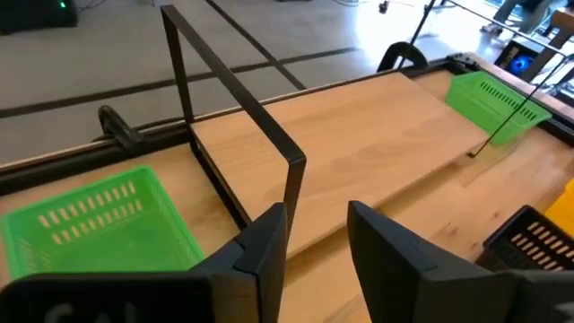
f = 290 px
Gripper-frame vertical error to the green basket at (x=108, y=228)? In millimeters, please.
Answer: 105 mm down
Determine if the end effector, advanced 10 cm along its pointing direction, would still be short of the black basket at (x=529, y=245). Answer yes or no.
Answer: yes
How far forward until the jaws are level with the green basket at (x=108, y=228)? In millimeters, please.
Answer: 155 mm
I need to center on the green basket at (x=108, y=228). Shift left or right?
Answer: left
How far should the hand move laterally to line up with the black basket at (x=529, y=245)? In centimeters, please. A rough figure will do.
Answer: 28 cm to the right
